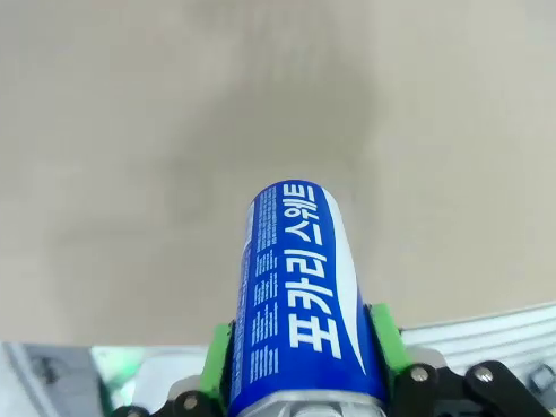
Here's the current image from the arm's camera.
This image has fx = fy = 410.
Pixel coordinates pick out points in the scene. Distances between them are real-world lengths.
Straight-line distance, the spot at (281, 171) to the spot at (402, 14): 13.2 cm.
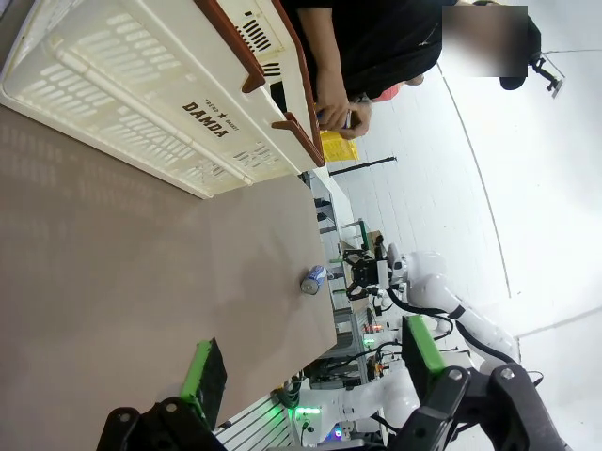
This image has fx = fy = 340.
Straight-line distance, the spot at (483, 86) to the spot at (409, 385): 386.6 cm.
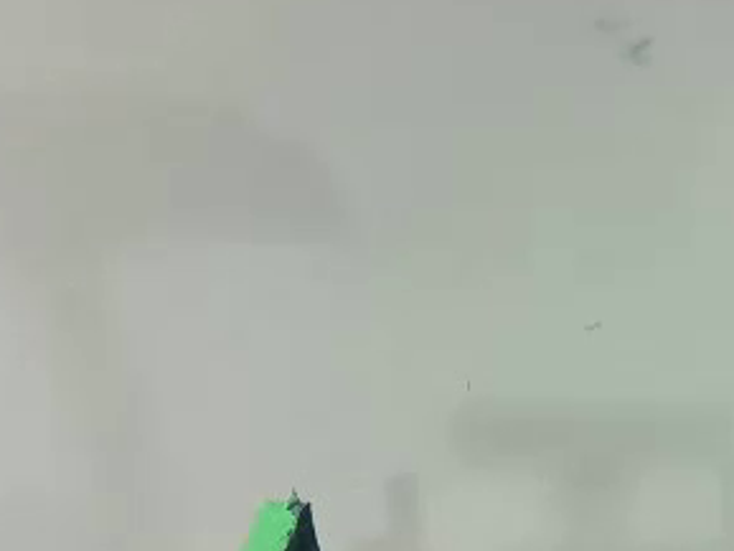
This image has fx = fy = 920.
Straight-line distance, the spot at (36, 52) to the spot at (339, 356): 13.7 cm.
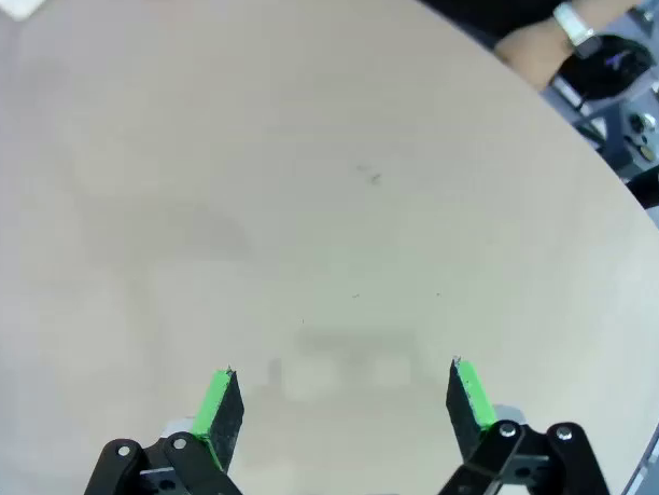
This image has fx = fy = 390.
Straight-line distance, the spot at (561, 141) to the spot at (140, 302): 38.5 cm.
